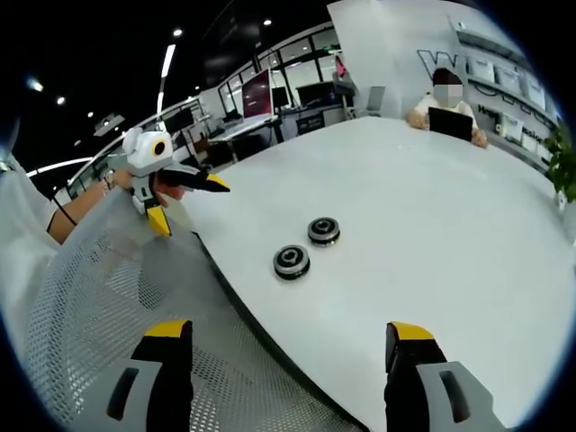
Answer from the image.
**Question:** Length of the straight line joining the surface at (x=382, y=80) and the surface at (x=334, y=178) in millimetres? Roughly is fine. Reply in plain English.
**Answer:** ~2371 mm

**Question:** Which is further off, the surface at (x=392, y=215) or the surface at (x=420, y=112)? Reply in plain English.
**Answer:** Looks like the surface at (x=420, y=112).

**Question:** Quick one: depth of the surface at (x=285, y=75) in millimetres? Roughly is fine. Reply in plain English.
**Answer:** Its depth is about 3079 mm.

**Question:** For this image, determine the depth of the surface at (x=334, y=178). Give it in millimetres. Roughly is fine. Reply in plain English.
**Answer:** Around 392 mm.

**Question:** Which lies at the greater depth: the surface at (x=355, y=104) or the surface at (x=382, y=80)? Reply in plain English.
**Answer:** The surface at (x=355, y=104), by depth.

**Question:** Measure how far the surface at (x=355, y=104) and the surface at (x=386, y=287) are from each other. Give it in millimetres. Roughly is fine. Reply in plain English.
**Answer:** I'd say 2643 mm.

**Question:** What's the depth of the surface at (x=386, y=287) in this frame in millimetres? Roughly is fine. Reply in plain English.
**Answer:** 180 mm.

